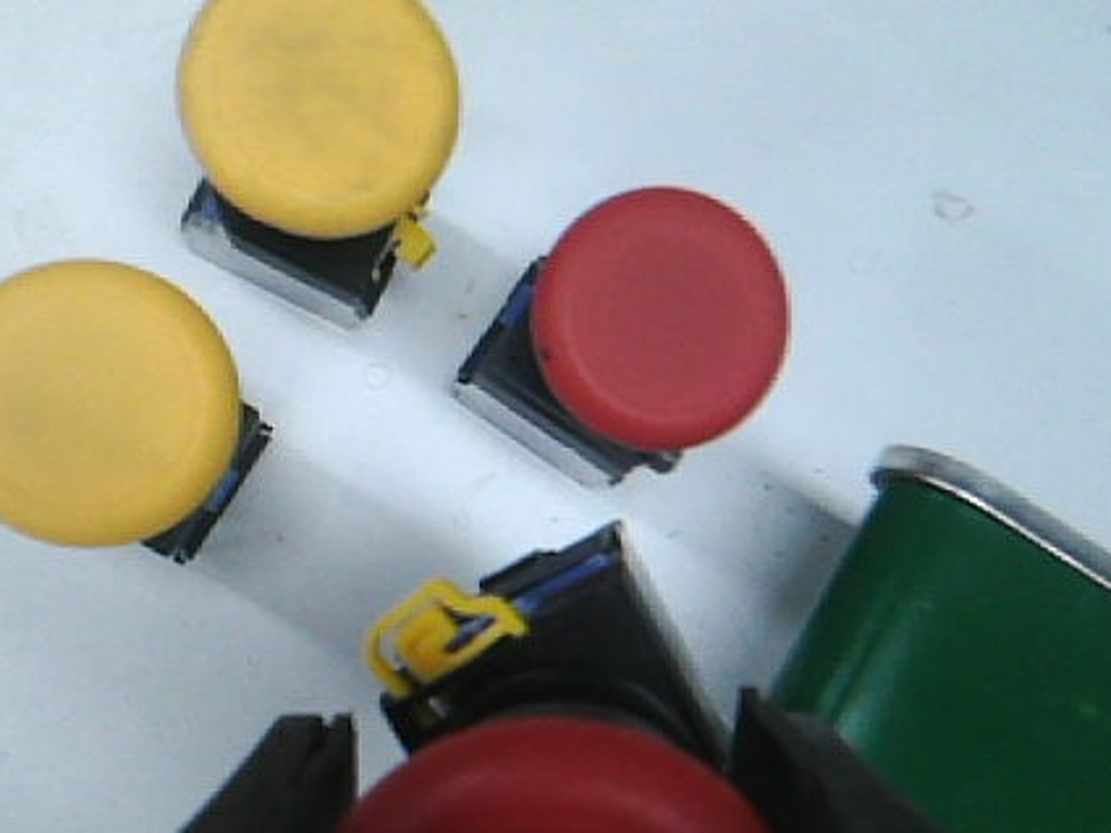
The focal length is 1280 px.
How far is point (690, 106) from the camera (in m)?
0.266
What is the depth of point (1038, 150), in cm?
28.1
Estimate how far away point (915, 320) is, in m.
0.274
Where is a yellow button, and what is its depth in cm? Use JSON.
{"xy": [85, 381], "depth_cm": 17.0}
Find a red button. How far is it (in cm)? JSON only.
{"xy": [661, 292], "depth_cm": 18.7}
